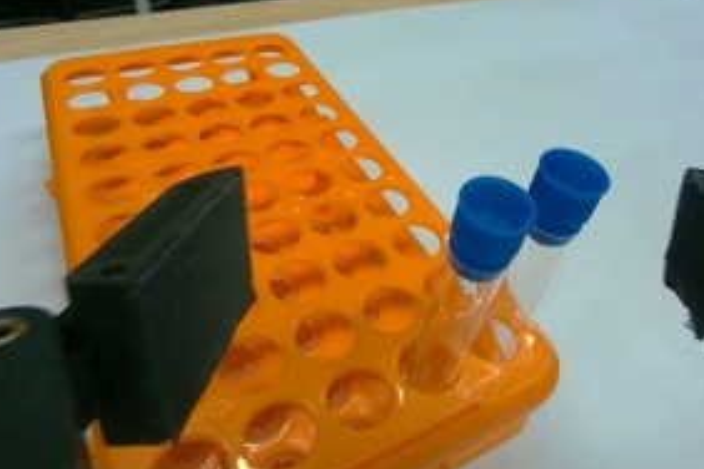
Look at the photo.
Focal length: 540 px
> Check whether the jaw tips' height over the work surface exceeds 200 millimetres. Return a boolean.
false
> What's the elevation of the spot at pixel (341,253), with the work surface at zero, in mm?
46 millimetres
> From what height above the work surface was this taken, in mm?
188 millimetres
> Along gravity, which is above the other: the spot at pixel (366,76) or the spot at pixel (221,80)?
the spot at pixel (221,80)
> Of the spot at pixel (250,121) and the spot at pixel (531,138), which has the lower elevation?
the spot at pixel (531,138)
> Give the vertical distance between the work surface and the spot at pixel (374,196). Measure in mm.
46 millimetres
